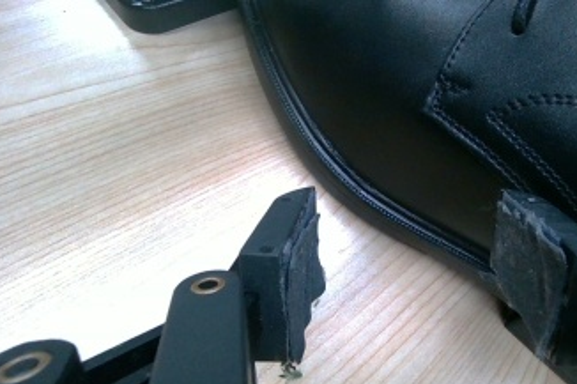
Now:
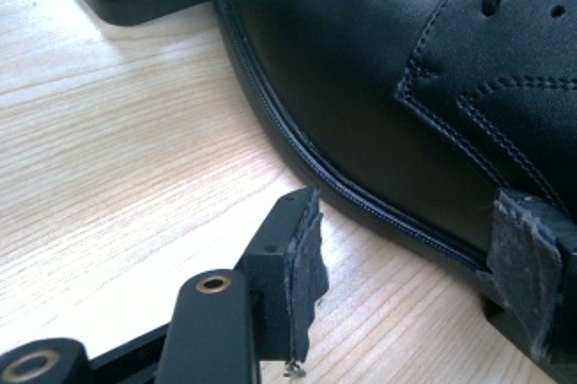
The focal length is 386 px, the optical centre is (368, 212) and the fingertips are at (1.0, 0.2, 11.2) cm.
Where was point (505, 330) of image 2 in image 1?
[520, 334]
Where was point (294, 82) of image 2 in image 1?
[322, 92]
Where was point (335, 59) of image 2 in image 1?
[365, 71]
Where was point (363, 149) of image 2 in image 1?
[389, 158]
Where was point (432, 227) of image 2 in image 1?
[453, 234]
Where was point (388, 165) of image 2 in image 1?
[413, 174]
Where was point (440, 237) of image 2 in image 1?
[459, 243]
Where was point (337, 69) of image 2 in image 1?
[366, 82]
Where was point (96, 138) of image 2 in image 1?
[126, 144]
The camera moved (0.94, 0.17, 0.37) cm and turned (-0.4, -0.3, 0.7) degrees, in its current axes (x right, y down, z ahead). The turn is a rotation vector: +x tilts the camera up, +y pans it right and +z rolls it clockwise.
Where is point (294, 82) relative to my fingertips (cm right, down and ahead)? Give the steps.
In image 1: (322, 92)
Lens distortion: small
Corrected for the turn = (322, 92) rotated by (0.4, 0.3, -0.7) degrees = (322, 90)
Disparity in x = 322 - 294 = 28 px
Pixels from centre = 322 - 368 = -46 px
Depth = (focal length · move right - pixels from centre · move ahead) / disparity = (386 · 0.94 - (-46) · 0.37) / 28 = (362.84 - (-17.02)) / 28 = 379.86 / 28 = 13.6 cm
Right of the camera = (x - centre x) · depth / focal length = (294 - 368) · 13.6 / 386 = -2.6 cm
Down from the camera = (y - centre y) · depth / focal length = (82 - 212) · 13.6 / 386 = -4.6 cm
From the fingertips = (right, down, depth) - fingertips = (-2.6, -4.6, 13.6) - (1.0, 0.2, 11.2) = (-3.6, -4.8, 2.4) cm
Would the fingertips close on that exact spot? no
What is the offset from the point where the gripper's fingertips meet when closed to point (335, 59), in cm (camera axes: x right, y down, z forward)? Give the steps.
In image 1: (365, 71)
Lens distortion: small
Corrected for the turn = (365, 71) rotated by (0.4, 0.3, -0.7) degrees = (365, 68)
Disparity in x = 365 - 335 = 30 px
Pixels from centre = 365 - 368 = -3 px
Depth = (focal length · move right - pixels from centre · move ahead) / disparity = (386 · 0.94 - (-3) · 0.37) / 30 = (362.84 - (-1.11)) / 30 = 363.95 / 30 = 12.1 cm
Right of the camera = (x - centre x) · depth / focal length = (335 - 368) · 12.1 / 386 = -1.0 cm
Down from the camera = (y - centre y) · depth / focal length = (59 - 212) · 12.1 / 386 = -4.8 cm
From the fingertips = (right, down, depth) - fingertips = (-1.0, -4.8, 12.1) - (1.0, 0.2, 11.2) = (-2.0, -5.0, 0.9) cm
Would the fingertips close on that exact spot? no
